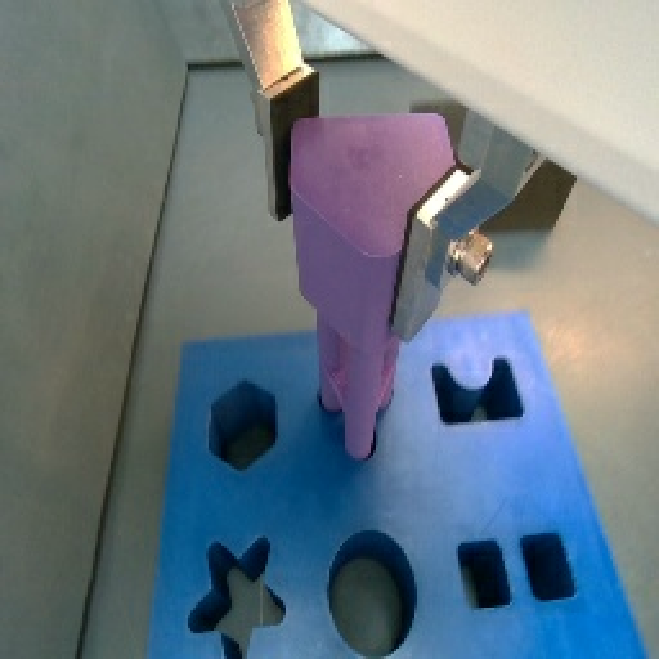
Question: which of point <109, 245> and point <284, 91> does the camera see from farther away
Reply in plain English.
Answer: Between point <109, 245> and point <284, 91>, the more distant from the lens is point <109, 245>.

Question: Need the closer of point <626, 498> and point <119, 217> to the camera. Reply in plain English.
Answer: Of point <119, 217> and point <626, 498>, the one nearer the lens is point <626, 498>.

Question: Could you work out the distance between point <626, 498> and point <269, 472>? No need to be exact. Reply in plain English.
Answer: A straight line from point <626, 498> to point <269, 472> would be 9 in long.

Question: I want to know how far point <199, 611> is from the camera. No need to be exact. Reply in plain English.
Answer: Along the camera's viewing axis, point <199, 611> is 8 in out.

